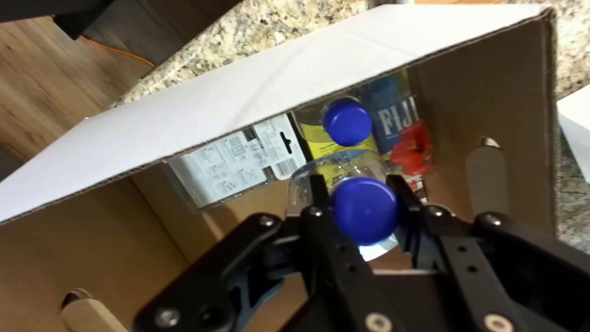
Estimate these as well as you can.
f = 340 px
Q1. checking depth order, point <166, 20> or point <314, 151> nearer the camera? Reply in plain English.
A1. I'd say point <314, 151>.

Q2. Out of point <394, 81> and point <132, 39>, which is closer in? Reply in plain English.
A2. Closer: point <394, 81>

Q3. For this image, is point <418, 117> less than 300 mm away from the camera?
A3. Nope.

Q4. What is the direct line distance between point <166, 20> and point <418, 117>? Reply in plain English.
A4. Estimated: 1056 mm.

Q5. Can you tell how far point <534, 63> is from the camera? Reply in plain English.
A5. About 199 mm.

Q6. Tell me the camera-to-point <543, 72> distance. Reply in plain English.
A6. About 195 mm from the camera.

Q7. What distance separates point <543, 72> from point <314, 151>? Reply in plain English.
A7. Straight line: 271 mm.

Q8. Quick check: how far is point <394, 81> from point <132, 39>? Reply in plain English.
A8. Approximately 1090 mm.

